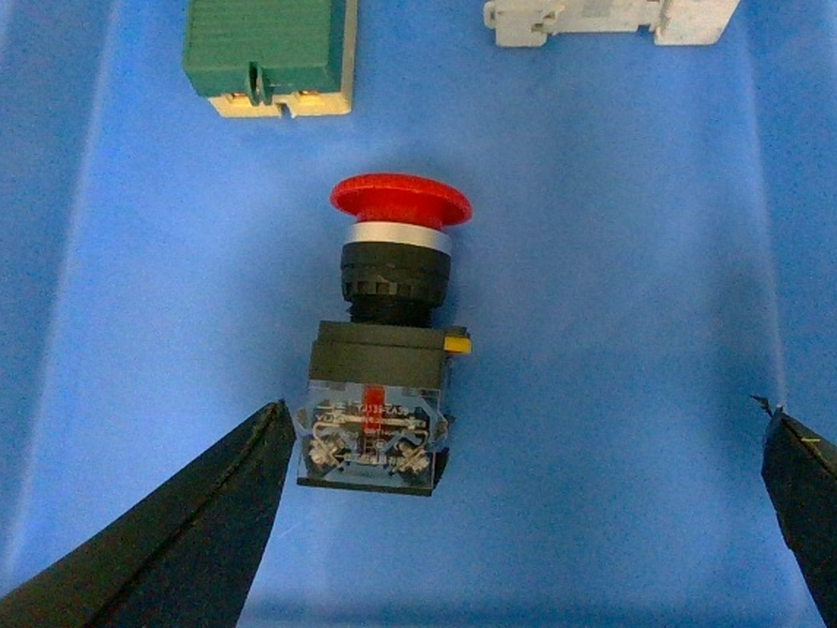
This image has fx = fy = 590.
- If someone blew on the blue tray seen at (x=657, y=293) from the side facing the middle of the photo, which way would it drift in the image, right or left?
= right
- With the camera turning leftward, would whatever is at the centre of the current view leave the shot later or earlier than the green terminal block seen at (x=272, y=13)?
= earlier
